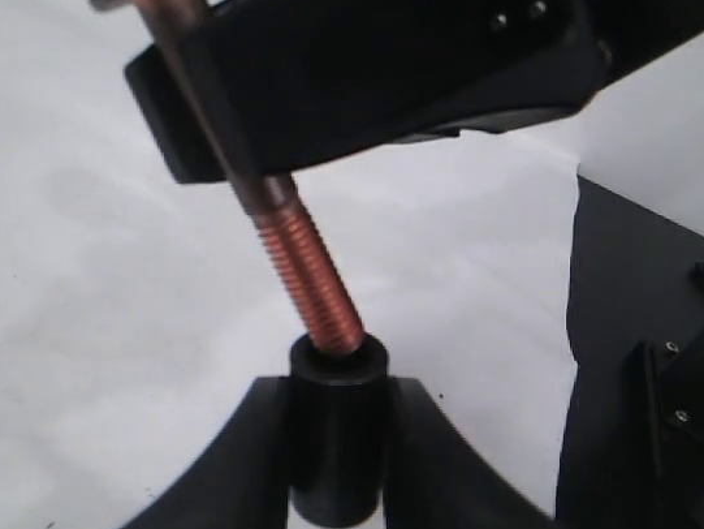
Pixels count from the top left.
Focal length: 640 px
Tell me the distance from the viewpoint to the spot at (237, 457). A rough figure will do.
9cm
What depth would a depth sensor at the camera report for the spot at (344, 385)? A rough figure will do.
10cm
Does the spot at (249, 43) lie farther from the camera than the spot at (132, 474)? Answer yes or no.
no
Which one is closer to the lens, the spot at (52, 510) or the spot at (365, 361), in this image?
the spot at (365, 361)
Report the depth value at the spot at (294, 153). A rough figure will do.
9cm
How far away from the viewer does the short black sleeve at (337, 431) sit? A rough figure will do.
10cm
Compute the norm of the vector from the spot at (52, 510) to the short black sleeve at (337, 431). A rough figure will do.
17cm
